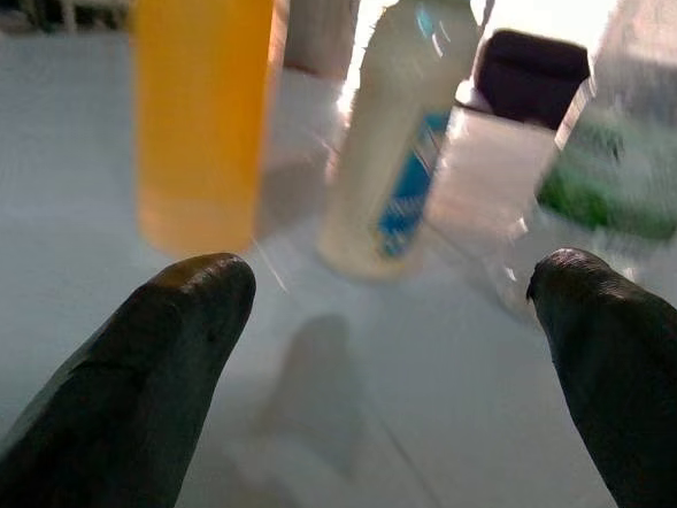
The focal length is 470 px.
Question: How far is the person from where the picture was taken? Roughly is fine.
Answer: This image doesn't seem to have a person in it.

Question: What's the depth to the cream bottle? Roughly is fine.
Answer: 19 cm

